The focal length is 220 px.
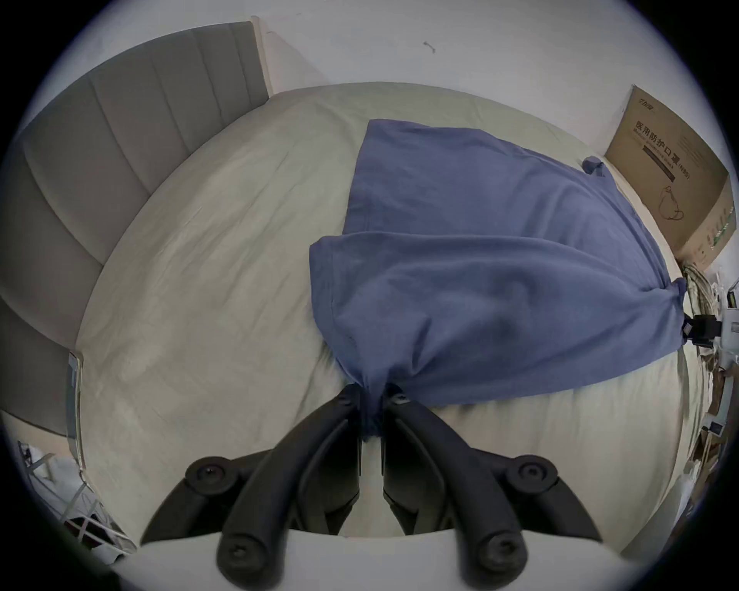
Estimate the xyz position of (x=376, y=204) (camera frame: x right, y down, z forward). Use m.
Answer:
(0.005, -0.080, 0.180)

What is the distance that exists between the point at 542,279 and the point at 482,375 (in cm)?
8.7

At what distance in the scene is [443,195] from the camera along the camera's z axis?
0.615 feet

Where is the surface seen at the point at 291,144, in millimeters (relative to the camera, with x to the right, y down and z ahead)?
(-112, -218, 252)

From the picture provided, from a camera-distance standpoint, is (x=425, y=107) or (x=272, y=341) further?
(x=425, y=107)

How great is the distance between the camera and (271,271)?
152mm

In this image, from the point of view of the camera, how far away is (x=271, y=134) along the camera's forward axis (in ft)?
0.933

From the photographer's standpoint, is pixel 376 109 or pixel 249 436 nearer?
pixel 249 436

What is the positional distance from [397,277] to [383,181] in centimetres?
11.3

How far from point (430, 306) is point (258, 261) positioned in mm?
132

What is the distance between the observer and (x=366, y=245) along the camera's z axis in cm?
15.1

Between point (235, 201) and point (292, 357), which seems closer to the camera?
point (292, 357)

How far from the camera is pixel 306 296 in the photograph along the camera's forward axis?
142mm

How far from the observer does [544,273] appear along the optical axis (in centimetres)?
13.2

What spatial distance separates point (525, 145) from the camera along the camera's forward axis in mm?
279

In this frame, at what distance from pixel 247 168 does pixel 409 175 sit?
20.9cm

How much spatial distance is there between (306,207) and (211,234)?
0.334ft

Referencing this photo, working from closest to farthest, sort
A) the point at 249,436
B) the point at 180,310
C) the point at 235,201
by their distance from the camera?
the point at 249,436 < the point at 180,310 < the point at 235,201

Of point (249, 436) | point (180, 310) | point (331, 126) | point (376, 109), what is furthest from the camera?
point (376, 109)

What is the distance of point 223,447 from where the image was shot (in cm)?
9.6

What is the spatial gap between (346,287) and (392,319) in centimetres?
3.6

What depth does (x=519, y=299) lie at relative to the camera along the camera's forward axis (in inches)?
5.20

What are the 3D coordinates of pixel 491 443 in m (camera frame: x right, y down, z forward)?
(0.077, 0.094, 0.105)
